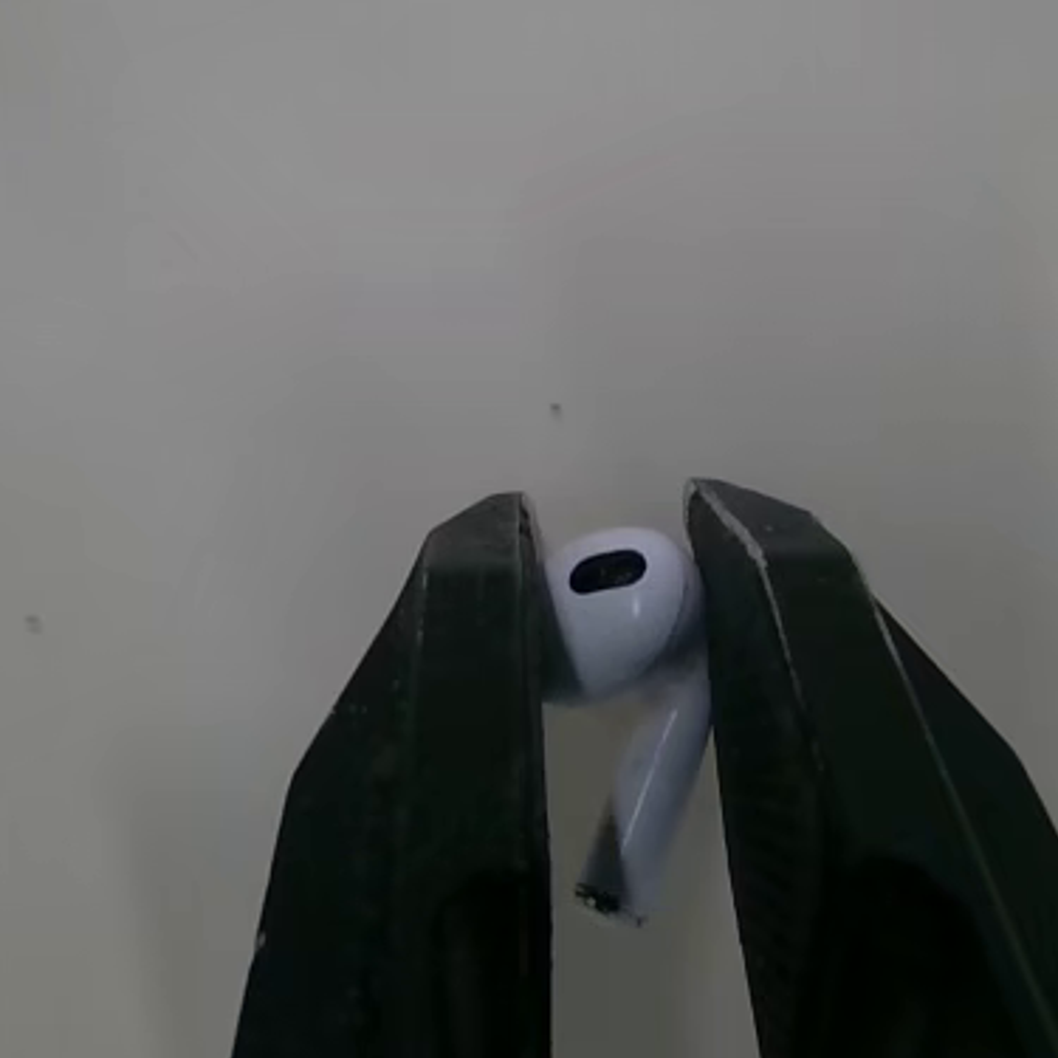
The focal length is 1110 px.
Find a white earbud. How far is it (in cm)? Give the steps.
Location: (622, 585)
Opposite edges: (614, 531), (645, 917)
Size in pixels = √((645 − 614)² + (917 − 531)²) = 387 px
Actual size ≈ 3.1 cm
Depth = focal length × actual size / size in pixels = 1110 × 3.1 / 387 = 8.9 cm
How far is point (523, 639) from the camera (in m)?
0.07
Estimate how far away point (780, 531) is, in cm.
8.3
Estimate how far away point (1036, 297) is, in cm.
11.8
